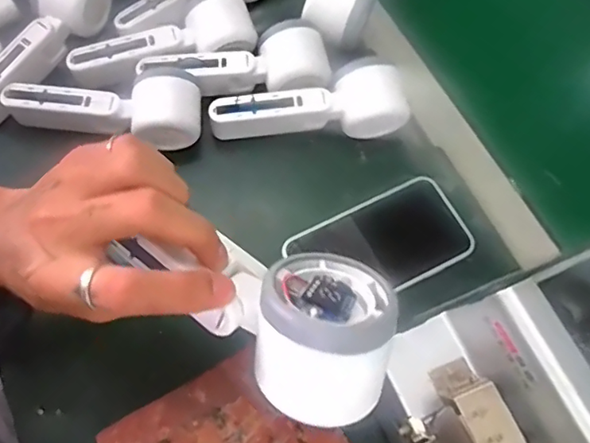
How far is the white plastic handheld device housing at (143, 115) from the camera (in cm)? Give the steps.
Endpoints: (9, 113), (202, 113)
Physical size ~ 16.3 cm
Apparent size = 202 - 9 = 193 px
Focal length ~ 540 px
Distance = focal length * physical size / apparent size = 540 * 16.3 / 193 = 45.6 cm
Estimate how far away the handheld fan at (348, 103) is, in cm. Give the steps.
Endpoints: (216, 138), (402, 86)
Physical size ~ 16.5 cm
Apparent size = sqrt((402 - 216)**2 + (138 - 86)**2) = 193 px
Distance = focal length * physical size / apparent size = 540 * 16.5 / 193 = 46.2 cm
